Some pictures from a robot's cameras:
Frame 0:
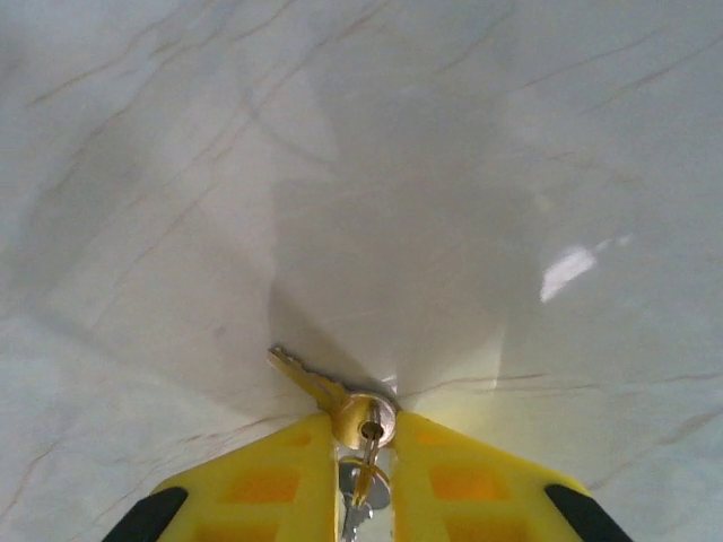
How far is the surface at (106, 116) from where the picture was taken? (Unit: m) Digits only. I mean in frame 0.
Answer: 0.071
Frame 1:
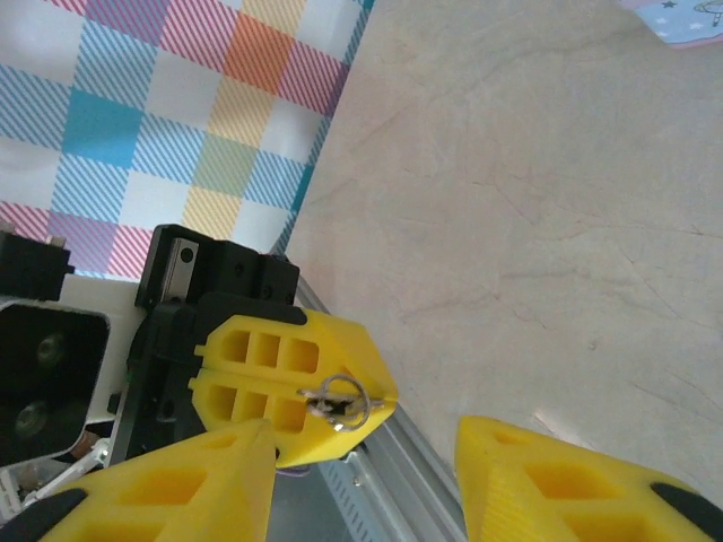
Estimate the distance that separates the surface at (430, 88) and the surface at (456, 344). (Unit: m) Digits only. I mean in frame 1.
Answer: 0.287
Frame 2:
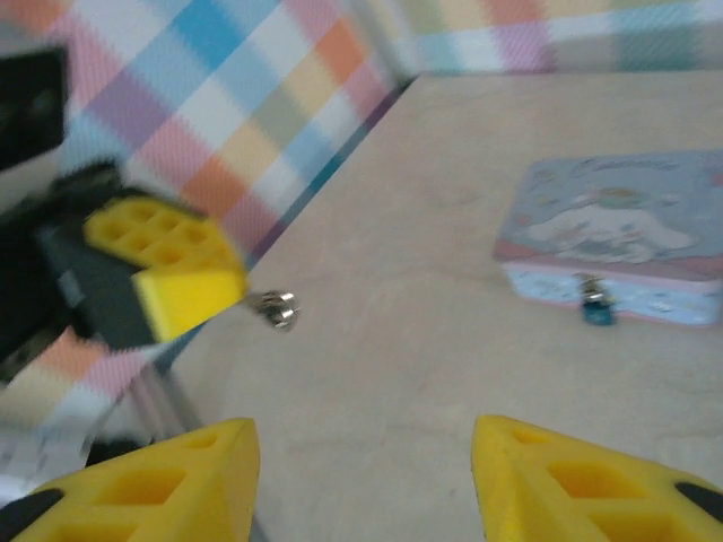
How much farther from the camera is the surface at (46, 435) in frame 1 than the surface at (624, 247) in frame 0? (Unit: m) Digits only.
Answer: 0.060
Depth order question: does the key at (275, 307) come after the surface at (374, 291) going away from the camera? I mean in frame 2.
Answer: no
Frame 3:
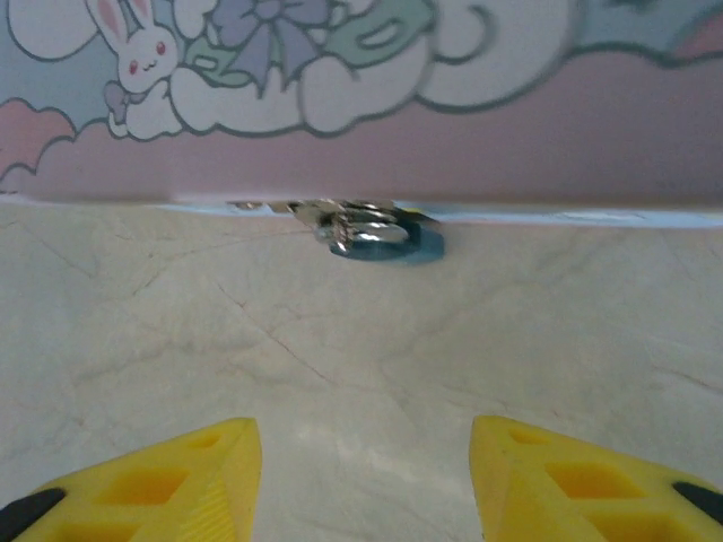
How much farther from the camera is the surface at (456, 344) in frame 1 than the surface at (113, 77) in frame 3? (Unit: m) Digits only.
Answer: 0.326
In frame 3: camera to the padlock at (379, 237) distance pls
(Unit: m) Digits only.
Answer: 0.102
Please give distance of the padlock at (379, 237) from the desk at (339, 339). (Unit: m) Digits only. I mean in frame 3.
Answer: 0.053
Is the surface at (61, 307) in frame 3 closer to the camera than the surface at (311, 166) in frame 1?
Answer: yes
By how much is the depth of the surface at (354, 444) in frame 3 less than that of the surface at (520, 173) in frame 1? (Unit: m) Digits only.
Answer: 0.232
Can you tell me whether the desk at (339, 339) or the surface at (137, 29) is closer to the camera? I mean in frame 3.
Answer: surface at (137, 29)
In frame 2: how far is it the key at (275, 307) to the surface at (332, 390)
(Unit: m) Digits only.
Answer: 0.365
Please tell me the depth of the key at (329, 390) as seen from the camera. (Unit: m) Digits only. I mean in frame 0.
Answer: 0.089
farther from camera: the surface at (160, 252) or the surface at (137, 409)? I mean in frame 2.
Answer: surface at (137, 409)
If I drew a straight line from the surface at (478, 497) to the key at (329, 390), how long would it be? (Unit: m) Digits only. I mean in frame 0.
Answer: 0.033
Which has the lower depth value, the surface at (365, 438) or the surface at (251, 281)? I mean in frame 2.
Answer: surface at (365, 438)
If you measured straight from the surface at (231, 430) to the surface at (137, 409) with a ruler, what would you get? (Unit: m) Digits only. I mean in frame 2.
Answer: 0.753
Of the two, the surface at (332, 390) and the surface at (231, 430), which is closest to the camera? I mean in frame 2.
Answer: surface at (231, 430)
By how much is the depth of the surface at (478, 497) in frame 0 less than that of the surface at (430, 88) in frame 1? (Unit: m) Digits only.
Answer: 0.423
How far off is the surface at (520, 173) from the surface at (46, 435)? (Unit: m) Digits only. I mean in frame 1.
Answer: 0.362
